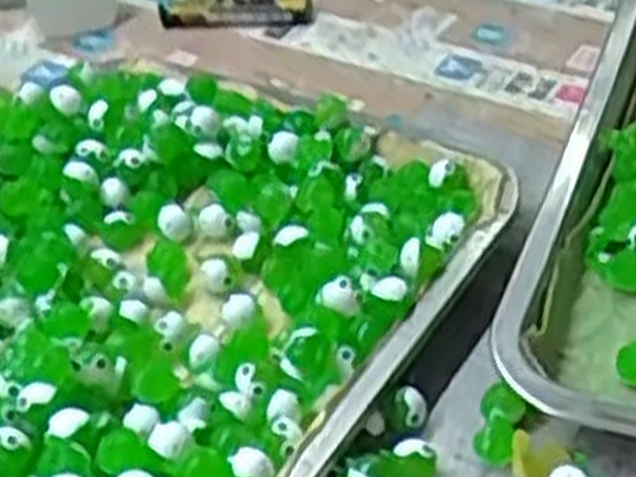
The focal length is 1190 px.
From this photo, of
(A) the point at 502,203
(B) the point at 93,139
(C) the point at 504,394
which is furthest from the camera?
(B) the point at 93,139

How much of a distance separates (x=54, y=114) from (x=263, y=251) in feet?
0.409

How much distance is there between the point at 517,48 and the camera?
578mm

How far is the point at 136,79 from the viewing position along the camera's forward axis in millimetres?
559

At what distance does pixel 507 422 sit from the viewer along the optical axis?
0.398m

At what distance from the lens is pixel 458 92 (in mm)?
560

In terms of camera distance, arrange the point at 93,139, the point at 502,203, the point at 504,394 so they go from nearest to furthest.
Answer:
1. the point at 504,394
2. the point at 502,203
3. the point at 93,139

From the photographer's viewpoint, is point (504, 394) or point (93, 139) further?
point (93, 139)

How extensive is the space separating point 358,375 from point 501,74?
21.4 cm

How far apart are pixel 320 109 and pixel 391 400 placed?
151 millimetres

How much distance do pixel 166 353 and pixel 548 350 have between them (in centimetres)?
14.0

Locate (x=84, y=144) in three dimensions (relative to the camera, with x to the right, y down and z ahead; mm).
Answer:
(-98, -40, 519)

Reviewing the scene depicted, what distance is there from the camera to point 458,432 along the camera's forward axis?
16.15 inches

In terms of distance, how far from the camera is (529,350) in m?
0.400

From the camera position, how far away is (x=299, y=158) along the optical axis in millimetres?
502

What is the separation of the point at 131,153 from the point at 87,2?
162 mm

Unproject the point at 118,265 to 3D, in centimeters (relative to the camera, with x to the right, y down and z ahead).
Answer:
(-7.7, 1.0, 48.2)

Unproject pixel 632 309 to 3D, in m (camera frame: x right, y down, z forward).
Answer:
(0.116, 0.027, 0.432)

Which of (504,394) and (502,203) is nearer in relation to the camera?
(504,394)

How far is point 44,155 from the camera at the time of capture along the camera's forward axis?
52.3 centimetres

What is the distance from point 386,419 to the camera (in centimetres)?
41.0

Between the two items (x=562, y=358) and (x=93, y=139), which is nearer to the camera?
(x=562, y=358)

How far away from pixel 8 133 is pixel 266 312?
0.147 metres
